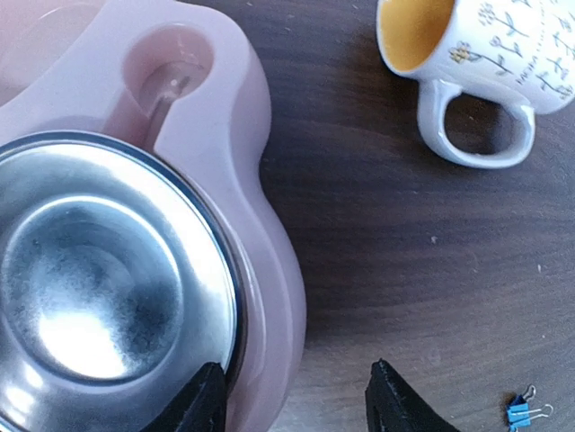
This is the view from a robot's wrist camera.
Prompt: Guess how far the spot at pixel (446, 246) is from the lens. Tell me briefly.
Response: I'd say 0.156 m.

Prompt: Report the depth value at the spot at pixel (449, 115). Tell me briefly.
Response: That's 0.170 m.

Prompt: Which has more distance from the camera: the spot at pixel (184, 143) or the spot at pixel (294, 40)? Tell me briefly.
Response: I think the spot at pixel (294, 40).

